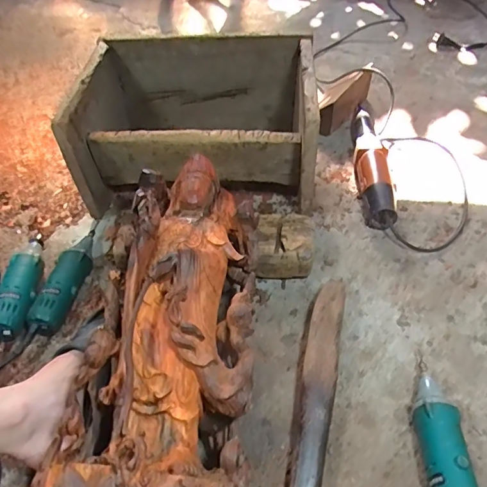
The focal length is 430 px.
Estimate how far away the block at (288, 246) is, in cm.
74.3
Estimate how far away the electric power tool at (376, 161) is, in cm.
89.9
